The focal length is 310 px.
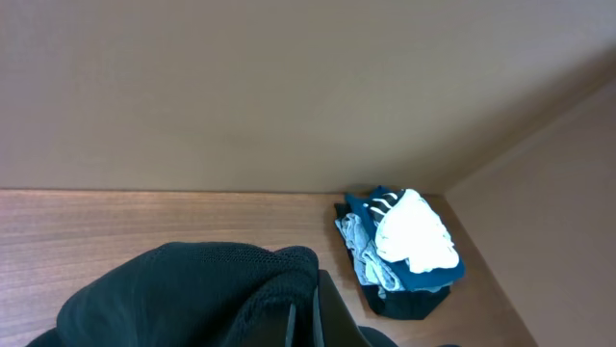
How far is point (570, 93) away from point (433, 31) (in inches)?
18.01

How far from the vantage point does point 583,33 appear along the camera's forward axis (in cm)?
53.8

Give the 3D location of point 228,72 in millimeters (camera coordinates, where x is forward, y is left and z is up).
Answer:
(448, 115, 146)

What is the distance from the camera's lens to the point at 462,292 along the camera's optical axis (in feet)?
2.695

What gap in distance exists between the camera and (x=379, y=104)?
582 mm

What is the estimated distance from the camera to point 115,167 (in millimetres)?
559

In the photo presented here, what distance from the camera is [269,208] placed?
741 millimetres

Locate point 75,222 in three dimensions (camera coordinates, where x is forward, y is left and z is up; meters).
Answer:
(0.547, 0.413, -0.084)

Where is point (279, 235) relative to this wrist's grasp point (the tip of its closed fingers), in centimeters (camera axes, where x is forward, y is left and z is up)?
(61.0, 6.5, -10.4)

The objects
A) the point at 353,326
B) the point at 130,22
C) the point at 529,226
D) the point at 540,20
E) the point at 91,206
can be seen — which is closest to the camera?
the point at 353,326

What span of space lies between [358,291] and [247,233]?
0.910 ft

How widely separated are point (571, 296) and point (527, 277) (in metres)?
0.096

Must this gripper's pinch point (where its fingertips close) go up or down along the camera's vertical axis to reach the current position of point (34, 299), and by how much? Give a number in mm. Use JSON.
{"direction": "down", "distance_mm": 151}

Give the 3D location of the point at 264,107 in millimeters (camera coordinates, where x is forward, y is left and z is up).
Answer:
(521, 74, 112)

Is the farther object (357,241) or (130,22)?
(357,241)

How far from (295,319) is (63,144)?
0.569m

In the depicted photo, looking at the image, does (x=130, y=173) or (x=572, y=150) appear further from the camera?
(x=572, y=150)

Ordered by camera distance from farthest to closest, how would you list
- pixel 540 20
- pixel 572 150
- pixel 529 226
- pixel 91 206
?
pixel 529 226 > pixel 572 150 > pixel 91 206 > pixel 540 20

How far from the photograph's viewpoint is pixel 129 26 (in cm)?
36.3

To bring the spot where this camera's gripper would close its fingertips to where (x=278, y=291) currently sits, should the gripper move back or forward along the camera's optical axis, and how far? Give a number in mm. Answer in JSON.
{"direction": "back", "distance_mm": 18}

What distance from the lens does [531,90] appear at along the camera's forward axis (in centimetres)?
64.8

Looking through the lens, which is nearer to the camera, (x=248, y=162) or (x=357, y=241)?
(x=248, y=162)

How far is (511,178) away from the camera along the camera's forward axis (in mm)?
852

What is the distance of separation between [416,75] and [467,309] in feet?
2.017

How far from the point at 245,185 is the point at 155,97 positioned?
0.995 ft

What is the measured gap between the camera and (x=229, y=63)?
435 millimetres

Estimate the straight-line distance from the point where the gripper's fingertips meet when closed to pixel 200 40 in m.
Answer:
0.391
